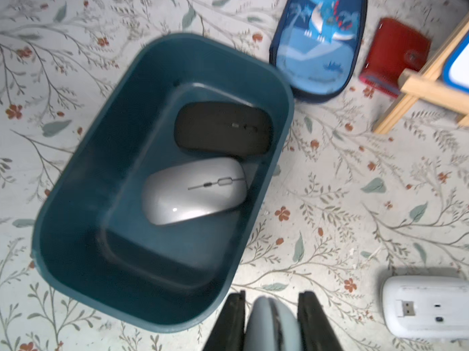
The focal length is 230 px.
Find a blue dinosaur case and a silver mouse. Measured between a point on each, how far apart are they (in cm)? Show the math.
Blue dinosaur case: at (319, 34), depth ≈ 28.6 cm
Silver mouse: at (191, 190), depth ≈ 21.6 cm
Difference across the image ≈ 22.6 cm
Depth difference = 28.6 - 21.6 = 7.0 cm
Total distance = √(difference across the image² + depth difference²) = √(22.6² + 7.0²) = 23.7 cm
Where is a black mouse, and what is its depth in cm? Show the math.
Position in the image: (231, 128)
Edge pixels: (175, 120), (272, 134)
Span in the image = √((272 - 175)² + (134 - 120)²) = 98 px
Actual span ≈ 11.0 cm
Distance = focal length × actual span / span in the image = 230 × 11.0 / 98 = 25.8 cm
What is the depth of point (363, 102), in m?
0.311
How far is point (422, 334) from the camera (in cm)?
22.7
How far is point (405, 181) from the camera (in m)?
0.289
